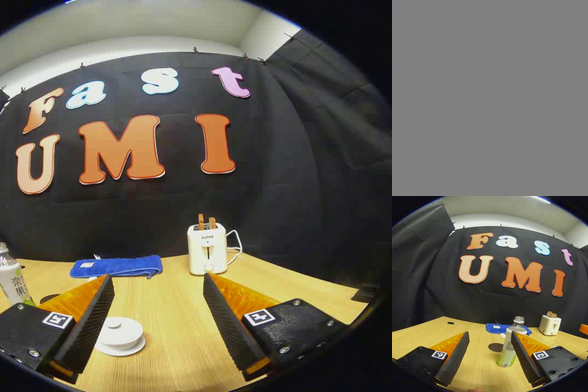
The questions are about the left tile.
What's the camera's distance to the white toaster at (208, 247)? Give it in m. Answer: approximately 0.500 meters
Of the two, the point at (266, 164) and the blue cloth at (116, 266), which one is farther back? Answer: the point at (266, 164)
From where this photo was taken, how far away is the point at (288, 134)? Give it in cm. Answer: approximately 70.8 centimeters
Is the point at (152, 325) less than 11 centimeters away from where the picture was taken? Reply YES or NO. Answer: NO
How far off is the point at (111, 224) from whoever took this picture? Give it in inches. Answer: approximately 25.6 inches
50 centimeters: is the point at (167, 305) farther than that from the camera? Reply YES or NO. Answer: NO
